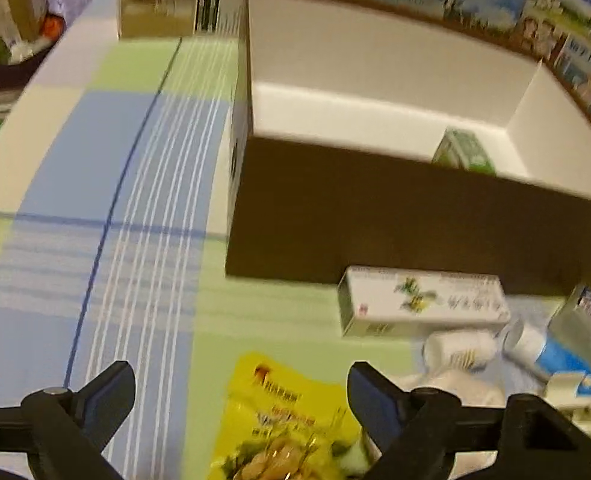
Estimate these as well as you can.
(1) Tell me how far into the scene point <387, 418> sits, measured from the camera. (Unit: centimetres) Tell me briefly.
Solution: Around 11.0 cm.
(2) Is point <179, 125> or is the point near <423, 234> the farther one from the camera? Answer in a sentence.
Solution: Point <179, 125> is the more distant one.
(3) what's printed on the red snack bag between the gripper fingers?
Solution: the bag is yellow, not red
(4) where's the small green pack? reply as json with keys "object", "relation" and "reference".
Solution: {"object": "small green pack", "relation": "in", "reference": "large open box"}
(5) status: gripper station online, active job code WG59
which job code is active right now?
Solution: the active job code is WG59.
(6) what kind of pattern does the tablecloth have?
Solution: plaid with stripes
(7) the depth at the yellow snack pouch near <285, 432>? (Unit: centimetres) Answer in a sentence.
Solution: It's roughly 23.6 cm from the lens.
